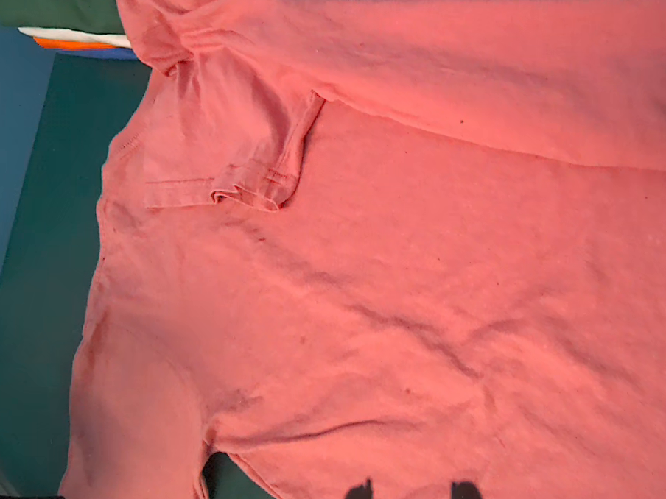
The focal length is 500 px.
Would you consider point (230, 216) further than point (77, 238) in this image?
No

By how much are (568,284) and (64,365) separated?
0.50 metres

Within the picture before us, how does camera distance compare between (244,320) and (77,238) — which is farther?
(77,238)

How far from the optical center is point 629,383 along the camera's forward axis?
216 millimetres

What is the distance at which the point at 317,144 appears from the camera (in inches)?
14.23

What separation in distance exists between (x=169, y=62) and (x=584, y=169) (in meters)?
0.36

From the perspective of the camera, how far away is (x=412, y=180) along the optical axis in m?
0.31

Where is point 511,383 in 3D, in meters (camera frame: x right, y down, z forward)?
(0.095, 0.066, 0.251)

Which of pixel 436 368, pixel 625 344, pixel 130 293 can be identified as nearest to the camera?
pixel 625 344

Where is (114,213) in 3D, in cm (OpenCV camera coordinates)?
(-20.4, -3.4, 51.0)

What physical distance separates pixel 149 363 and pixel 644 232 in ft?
1.27

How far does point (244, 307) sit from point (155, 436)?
13.3 centimetres

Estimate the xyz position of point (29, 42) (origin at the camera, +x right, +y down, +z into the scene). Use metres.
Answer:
(-0.357, -0.234, 0.648)

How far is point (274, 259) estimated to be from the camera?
0.37 metres

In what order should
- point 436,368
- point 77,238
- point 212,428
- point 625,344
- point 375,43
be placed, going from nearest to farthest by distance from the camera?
point 625,344
point 436,368
point 375,43
point 212,428
point 77,238

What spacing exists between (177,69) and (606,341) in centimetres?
40.5

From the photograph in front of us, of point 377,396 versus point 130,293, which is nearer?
point 377,396

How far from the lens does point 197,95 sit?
1.447 ft

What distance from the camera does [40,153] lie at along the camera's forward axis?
0.65 m

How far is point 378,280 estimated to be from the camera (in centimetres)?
31.3

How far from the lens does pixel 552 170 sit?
0.827ft

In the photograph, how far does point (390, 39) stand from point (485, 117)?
0.09 metres

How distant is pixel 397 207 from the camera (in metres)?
0.31
